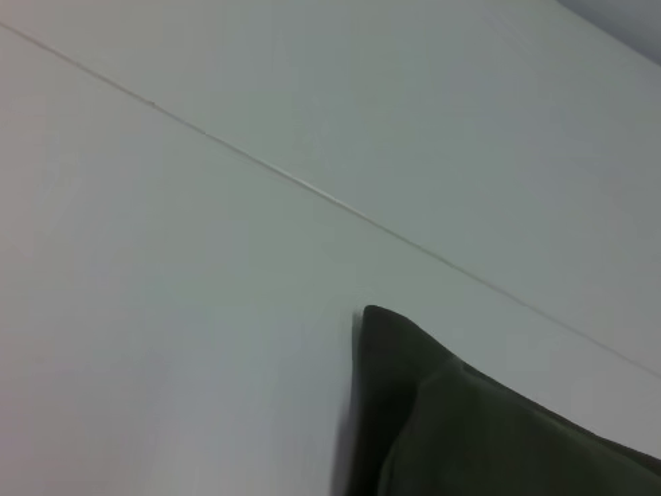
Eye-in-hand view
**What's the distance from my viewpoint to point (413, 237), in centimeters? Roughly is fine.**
37 centimeters

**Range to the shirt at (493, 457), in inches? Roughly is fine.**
11 inches

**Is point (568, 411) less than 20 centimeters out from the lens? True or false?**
false

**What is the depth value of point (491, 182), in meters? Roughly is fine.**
0.46 meters

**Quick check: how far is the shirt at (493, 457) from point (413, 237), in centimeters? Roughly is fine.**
12 centimeters

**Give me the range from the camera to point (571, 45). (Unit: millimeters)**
787 millimeters

